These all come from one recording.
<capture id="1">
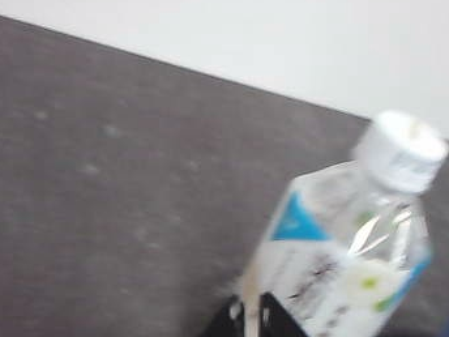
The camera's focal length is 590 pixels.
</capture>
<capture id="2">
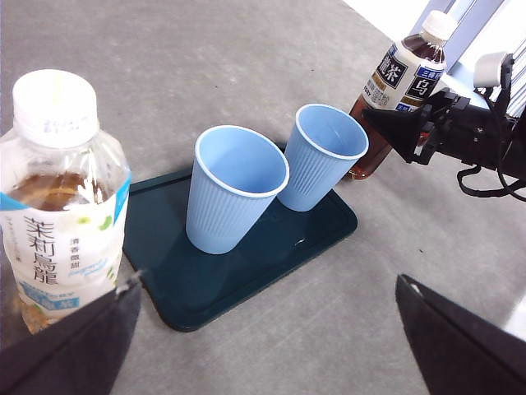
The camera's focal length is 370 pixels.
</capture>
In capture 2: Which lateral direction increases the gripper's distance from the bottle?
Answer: Left
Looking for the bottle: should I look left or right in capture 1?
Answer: Right
